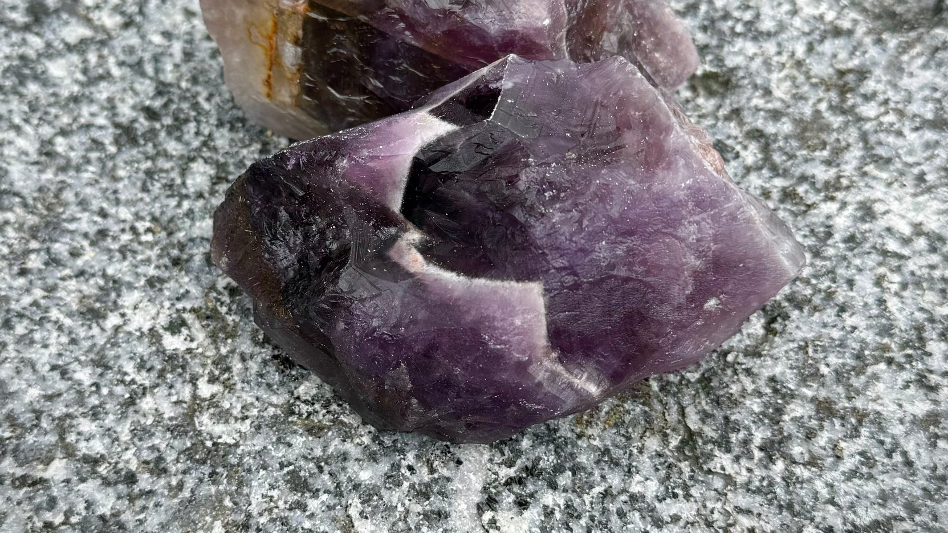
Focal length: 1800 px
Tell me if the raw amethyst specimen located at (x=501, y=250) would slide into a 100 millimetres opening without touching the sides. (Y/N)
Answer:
Y
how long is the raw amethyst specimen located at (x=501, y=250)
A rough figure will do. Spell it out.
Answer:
seventy-two millimetres
